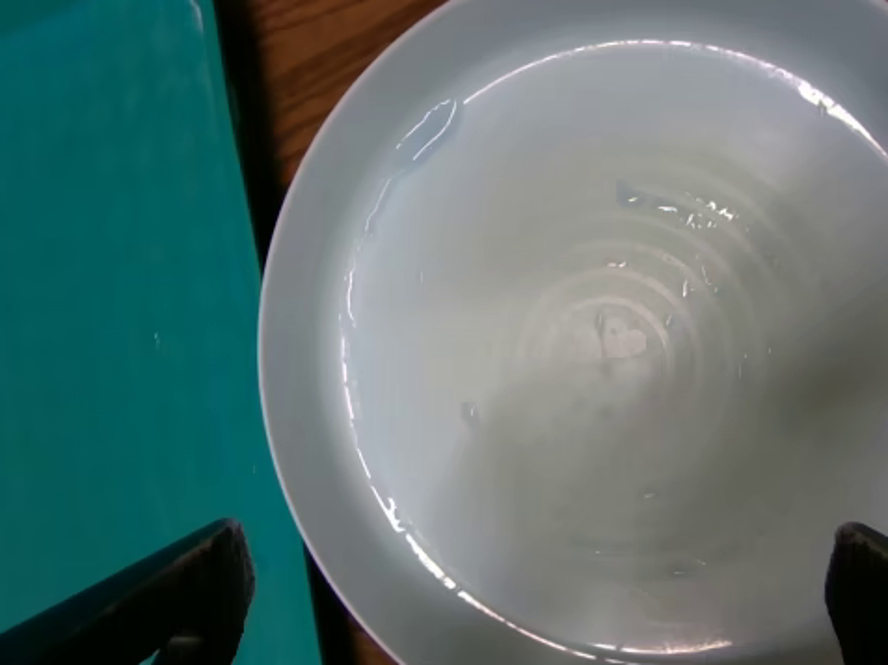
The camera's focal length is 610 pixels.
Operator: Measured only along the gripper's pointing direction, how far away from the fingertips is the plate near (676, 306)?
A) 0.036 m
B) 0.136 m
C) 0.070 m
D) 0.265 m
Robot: C
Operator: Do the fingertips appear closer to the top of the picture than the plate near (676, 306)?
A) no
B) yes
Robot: A
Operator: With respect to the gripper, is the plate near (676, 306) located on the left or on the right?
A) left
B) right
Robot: B
